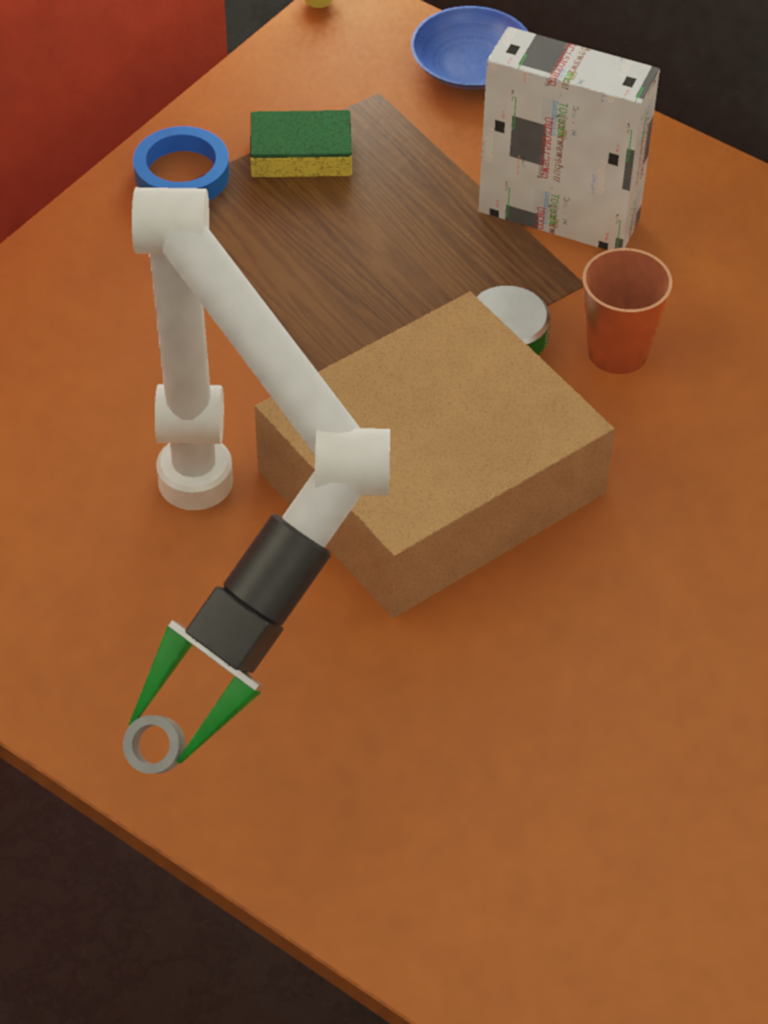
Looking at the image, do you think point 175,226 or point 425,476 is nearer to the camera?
point 175,226

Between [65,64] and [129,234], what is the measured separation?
0.378 meters

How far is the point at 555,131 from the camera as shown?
2259mm

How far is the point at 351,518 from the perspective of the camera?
2017 millimetres

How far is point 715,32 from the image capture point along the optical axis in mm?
2624

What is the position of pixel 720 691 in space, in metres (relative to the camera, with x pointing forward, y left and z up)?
(2.002, -0.303, -0.162)

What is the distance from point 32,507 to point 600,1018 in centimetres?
73.7

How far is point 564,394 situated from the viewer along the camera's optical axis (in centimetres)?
209.7

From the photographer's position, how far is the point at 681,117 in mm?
2748

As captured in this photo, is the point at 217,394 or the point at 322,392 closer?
the point at 322,392

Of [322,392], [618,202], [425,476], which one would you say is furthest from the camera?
[618,202]

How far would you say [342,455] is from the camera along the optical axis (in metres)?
1.774

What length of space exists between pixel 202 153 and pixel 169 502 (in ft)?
1.622

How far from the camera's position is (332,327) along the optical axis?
2.279 m

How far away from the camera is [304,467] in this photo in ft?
6.739

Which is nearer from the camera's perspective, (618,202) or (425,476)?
(425,476)

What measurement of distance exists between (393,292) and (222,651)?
2.132 ft

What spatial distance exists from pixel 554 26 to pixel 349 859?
129.2 cm

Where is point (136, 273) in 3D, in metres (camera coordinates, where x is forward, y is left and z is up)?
(2.327, 0.259, 0.250)

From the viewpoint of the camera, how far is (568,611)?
2057 millimetres

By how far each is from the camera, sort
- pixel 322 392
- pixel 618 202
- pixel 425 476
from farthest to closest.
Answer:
pixel 618 202 > pixel 425 476 > pixel 322 392

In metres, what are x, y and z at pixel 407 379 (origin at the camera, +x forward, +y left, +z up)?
(2.107, -0.022, 0.126)

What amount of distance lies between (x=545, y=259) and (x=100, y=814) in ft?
2.603
